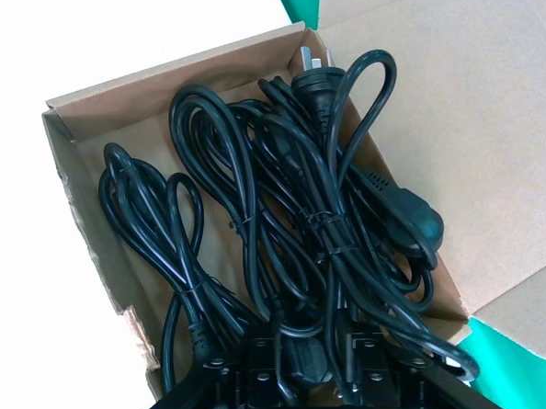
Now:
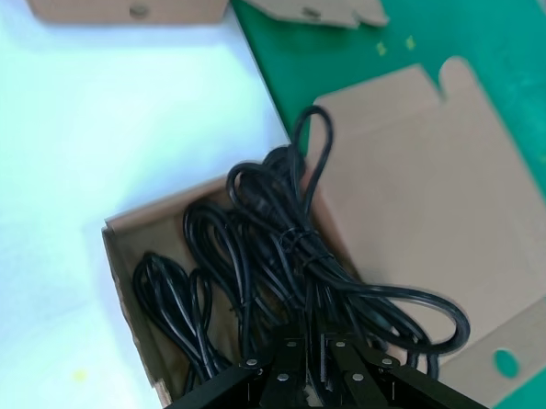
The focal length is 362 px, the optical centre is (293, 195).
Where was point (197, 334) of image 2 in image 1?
[179, 253]
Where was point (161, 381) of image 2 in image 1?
[131, 309]
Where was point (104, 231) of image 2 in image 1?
[46, 116]
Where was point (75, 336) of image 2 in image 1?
[29, 261]
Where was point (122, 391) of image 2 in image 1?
[92, 328]
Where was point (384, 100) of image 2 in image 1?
out of view
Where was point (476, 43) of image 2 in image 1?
out of view
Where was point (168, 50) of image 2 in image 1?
out of view
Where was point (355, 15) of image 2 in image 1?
out of view
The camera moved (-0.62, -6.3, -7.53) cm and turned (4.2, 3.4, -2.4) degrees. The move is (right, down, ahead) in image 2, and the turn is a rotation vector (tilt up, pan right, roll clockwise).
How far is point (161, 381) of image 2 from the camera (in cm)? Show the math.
Match in image 1: (131, 309)
Lens distortion: small
Without the rotation = (131, 309) rotated by (-4.2, -3.4, 2.4) degrees = (94, 335)
Parallax in x = 94 - 161 = -67 px
Pixels from centre = 94 - 293 = -199 px
Depth = (focal length * move right - pixels from centre * move ahead) / parallax = (362 * (-0.62) - (-199) * (-7.53)) / (-67) = (-224.44 - 1498.47) / (-67) = -1722.91 / (-67) = 25.7 cm
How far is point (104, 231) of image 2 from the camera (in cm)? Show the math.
Match in image 1: (46, 116)
Lens distortion: small
Without the rotation = (46, 116) rotated by (-4.2, -3.4, 2.4) degrees = (20, 130)
Parallax in y = 130 - 231 = -101 px
Pixels from centre = 130 - 195 = -65 px
Depth = (focal length * move down - pixels from centre * move ahead) / parallax = (362 * (-6.3) - (-65) * (-7.53)) / (-101) = (-2280.6 - 489.45) / (-101) = -2770.05 / (-101) = 27.4 cm
